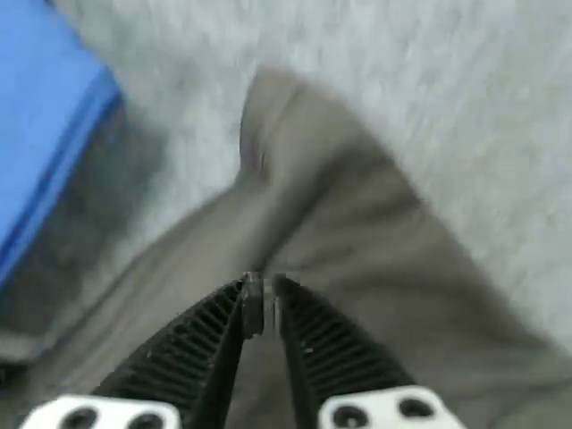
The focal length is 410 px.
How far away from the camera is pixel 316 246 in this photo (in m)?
0.155

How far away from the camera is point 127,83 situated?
138mm

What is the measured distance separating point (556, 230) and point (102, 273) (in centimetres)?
18.2

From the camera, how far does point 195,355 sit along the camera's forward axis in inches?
3.64

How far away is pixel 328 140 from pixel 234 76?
0.039m

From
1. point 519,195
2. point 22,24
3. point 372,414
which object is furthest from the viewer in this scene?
point 519,195

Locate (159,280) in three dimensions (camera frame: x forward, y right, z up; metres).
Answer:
(0.149, -0.043, -0.025)

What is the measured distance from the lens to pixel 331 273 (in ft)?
0.514

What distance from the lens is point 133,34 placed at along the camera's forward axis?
13.4 cm

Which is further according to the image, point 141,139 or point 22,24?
point 141,139

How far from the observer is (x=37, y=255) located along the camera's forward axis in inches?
6.02

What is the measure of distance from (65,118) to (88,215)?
1.92 inches

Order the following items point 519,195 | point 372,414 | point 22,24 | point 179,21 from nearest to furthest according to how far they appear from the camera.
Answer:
point 372,414
point 22,24
point 179,21
point 519,195

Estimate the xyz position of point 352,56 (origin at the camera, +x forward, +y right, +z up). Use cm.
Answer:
(14.1, 2.6, 5.4)

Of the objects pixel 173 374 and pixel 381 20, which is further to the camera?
pixel 381 20

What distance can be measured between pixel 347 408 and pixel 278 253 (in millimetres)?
83

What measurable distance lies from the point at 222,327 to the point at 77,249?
8.1cm

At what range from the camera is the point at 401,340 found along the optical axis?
16.7cm

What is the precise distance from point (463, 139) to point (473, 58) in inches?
1.12

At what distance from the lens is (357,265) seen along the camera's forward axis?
0.514 ft

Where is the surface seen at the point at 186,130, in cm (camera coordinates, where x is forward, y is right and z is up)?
(14.4, -3.2, 2.9)

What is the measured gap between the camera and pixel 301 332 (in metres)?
0.100
